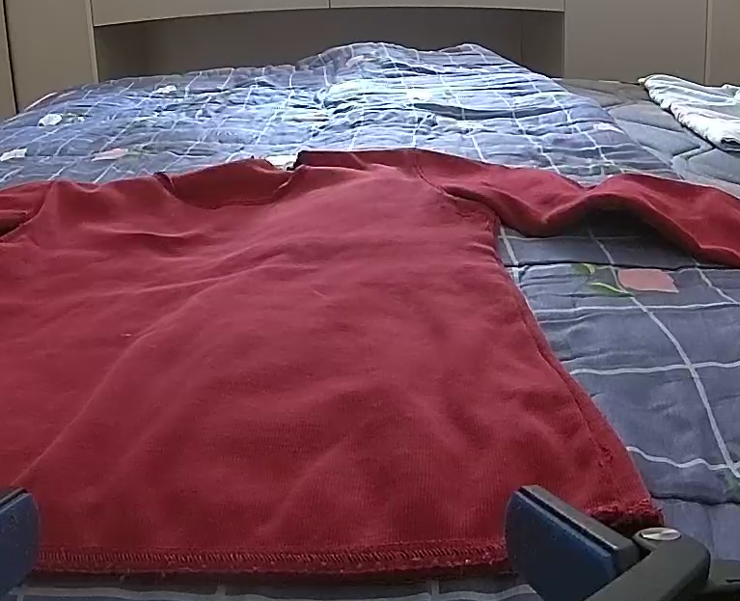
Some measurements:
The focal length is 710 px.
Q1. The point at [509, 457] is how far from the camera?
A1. 25.8 cm or so.

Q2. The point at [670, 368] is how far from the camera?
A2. 33.2 cm or so.

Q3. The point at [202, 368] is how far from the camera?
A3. 31.8 cm or so.

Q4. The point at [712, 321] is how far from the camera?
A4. 37.1 cm or so.

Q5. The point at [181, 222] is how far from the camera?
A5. 55.8 cm or so.

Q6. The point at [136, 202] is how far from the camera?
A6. 58.0 cm or so.

